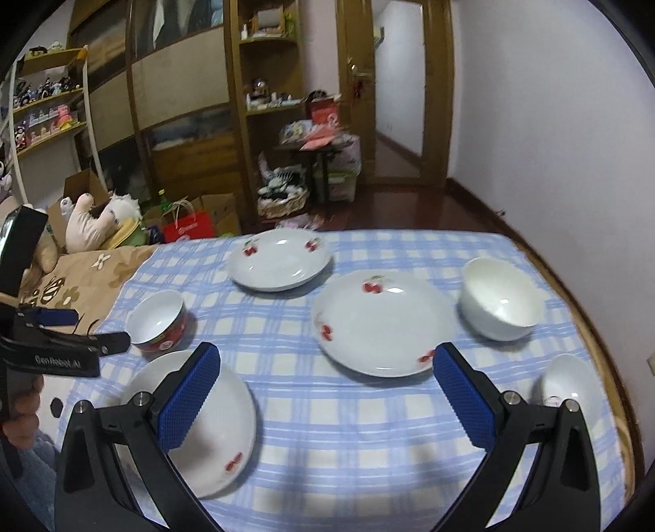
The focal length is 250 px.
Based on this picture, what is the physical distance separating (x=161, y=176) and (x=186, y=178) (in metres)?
0.20

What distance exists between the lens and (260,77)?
3.776ft

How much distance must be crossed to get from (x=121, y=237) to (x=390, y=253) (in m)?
0.97

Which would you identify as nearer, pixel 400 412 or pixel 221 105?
pixel 400 412

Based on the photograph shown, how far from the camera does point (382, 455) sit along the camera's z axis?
197mm

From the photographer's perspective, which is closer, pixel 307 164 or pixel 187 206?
pixel 187 206

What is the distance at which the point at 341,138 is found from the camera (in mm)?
1167

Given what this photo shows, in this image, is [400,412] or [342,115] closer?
[400,412]

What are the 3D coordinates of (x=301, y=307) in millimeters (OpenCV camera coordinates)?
(-37, 53, 366)

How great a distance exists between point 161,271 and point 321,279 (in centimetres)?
35.2

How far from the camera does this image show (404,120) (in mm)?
1701

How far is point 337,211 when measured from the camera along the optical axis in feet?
5.18

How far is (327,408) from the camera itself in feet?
0.79

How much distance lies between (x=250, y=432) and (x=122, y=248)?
67.5cm

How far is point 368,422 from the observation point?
0.740ft

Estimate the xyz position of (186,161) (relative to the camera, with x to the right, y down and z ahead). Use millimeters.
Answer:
(-883, -692, 1306)

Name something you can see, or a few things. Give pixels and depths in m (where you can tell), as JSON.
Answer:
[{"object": "small bowl", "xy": [571, 383]}, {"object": "large white bowl", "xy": [502, 305], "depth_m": 0.320}, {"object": "door", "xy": [397, 90], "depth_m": 1.545}]

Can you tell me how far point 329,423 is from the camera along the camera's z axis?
229mm
